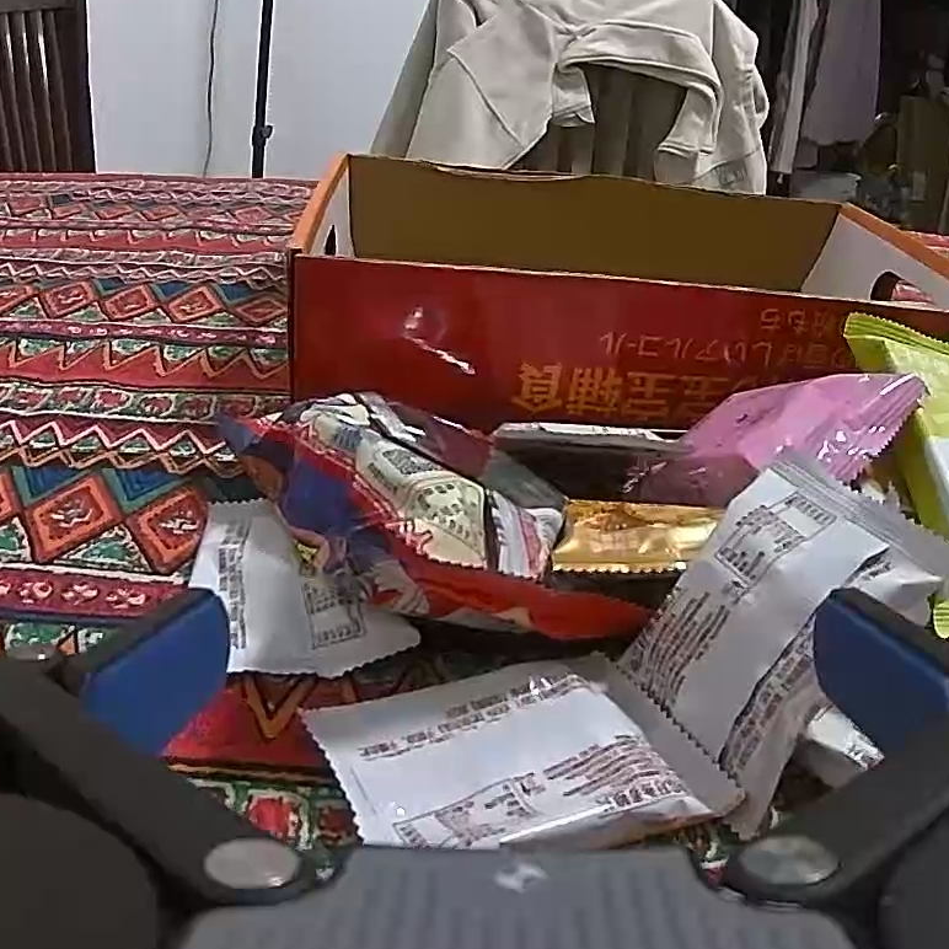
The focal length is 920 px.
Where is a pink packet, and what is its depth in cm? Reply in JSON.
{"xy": [841, 419], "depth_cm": 27.7}
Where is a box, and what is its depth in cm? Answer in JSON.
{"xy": [472, 298], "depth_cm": 33.5}
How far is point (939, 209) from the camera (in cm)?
390.0
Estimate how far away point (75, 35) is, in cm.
107.5
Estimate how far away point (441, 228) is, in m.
0.550
